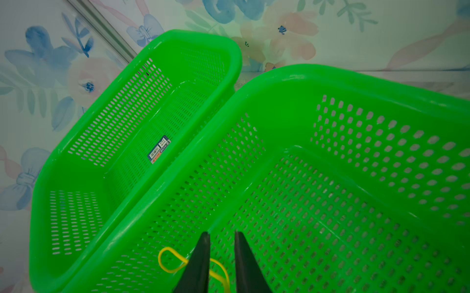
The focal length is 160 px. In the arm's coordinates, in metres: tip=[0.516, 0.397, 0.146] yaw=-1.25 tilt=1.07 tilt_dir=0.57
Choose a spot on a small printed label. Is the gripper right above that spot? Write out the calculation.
Small printed label: pixel (164, 141)
Spot straight below the gripper: (225, 240)
Gap right in the picture ≈ -0.191 m
Gap up in the picture ≈ 0.180 m
Picture right, in the arm's axes = (cos(yaw), sin(yaw)) = (cos(-1.25), sin(-1.25)) = (0.315, -0.949)
Picture up, in the arm's axes = (-sin(yaw), cos(yaw)) = (0.949, 0.315)
Move = gap right × picture right + gap up × picture up = -0.191 × (0.315, -0.949) + 0.180 × (0.949, 0.315) = (0.111, 0.238) m
Goal = tip + move = (0.516, 0.397) + (0.111, 0.238) = (0.627, 0.635) m
Distance to move = √(0.111² + 0.238²) = 0.263 m
Lined up (within 0.02 m)? 0.263 ≥ 0.02, so no
